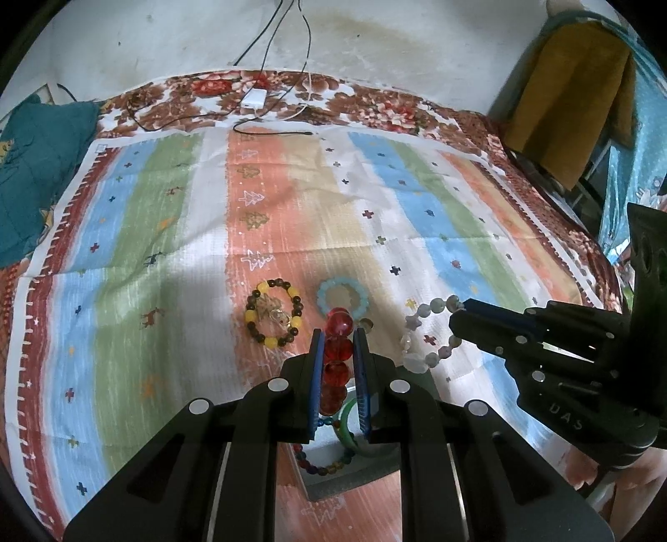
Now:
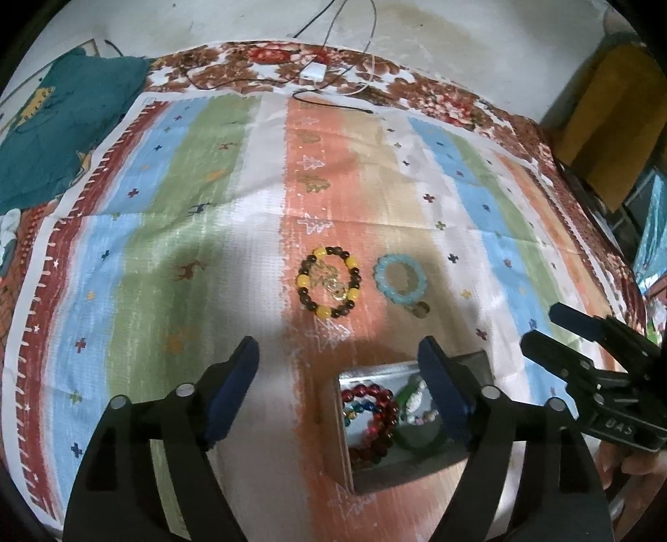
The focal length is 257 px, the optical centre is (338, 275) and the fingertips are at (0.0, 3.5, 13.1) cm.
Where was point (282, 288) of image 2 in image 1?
[233, 326]
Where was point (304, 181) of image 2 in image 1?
[244, 219]
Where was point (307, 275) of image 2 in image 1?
[253, 310]
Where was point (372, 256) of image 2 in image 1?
[313, 282]
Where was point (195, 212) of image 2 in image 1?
[149, 263]
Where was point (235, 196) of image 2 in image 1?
[183, 242]
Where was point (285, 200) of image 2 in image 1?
[228, 241]
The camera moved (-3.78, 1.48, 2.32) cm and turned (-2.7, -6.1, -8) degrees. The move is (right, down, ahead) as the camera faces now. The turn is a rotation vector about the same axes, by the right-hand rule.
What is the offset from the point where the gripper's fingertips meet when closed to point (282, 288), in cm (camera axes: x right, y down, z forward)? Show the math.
In image 1: (233, 326)
Lens distortion: too large to triangulate
Depth by eye ≈ 25.6 cm
Right of the camera = (x - centre x) * depth / focal length = (282 - 338) * 25.6 / 257 = -5.6 cm
Down from the camera = (y - centre y) * depth / focal length = (288 - 275) * 25.6 / 257 = 1.3 cm
From the fingertips = (right, down, depth) - fingertips = (-5.6, 1.3, 25.6) - (0.0, 3.5, 13.1) = (-5.6, -2.2, 12.5) cm
Between the fingers? no
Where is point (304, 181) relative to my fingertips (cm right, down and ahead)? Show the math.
In image 1: (244, 219)
Lens distortion: too large to triangulate
Depth by eye ≈ 33.1 cm
Right of the camera ≈ -4.6 cm
Down from the camera ≈ -12.7 cm
From the fingertips = (right, down, depth) - fingertips = (-4.6, -12.7, 33.1) - (0.0, 3.5, 13.1) = (-4.6, -16.2, 20.0) cm
Between the fingers? no
